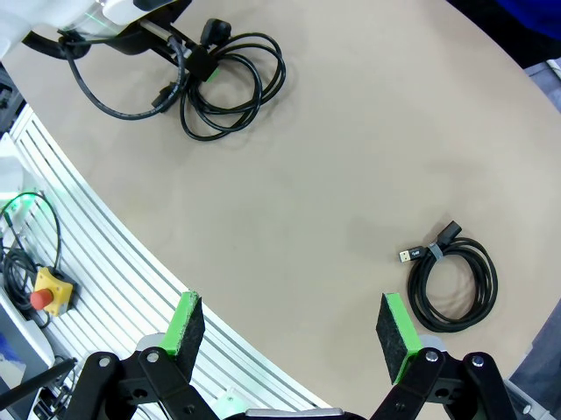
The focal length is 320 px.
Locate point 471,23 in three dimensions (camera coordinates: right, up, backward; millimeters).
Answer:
(310, 318, -378)

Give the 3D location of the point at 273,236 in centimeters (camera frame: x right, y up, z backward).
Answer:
(-1.0, -2.3, -39.1)

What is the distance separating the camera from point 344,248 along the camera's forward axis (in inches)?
15.17

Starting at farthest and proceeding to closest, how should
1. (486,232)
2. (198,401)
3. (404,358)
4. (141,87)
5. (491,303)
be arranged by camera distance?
1. (141,87)
2. (486,232)
3. (491,303)
4. (404,358)
5. (198,401)

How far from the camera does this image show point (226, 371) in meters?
0.54

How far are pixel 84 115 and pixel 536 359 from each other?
6.591 ft

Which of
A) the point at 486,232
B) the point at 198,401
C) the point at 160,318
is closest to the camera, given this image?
the point at 198,401

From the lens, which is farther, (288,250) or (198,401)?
(288,250)

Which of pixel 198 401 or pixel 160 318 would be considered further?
pixel 160 318

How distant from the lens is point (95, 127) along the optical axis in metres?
0.41

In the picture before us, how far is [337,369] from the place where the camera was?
0.38m

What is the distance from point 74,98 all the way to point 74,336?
49.9 centimetres

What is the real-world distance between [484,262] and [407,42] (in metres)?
0.33

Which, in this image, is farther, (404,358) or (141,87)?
(141,87)

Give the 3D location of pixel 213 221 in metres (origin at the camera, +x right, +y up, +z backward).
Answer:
(-0.086, -0.005, -0.396)

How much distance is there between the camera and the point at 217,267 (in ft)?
1.30

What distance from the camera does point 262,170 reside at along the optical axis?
393mm

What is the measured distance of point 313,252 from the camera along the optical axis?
38.8 cm

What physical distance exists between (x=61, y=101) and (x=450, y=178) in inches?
24.15

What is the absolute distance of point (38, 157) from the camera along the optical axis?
0.58 meters

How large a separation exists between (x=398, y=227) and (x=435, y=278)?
0.09 m

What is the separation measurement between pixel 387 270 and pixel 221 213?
222 millimetres

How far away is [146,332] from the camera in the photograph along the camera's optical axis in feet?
1.80
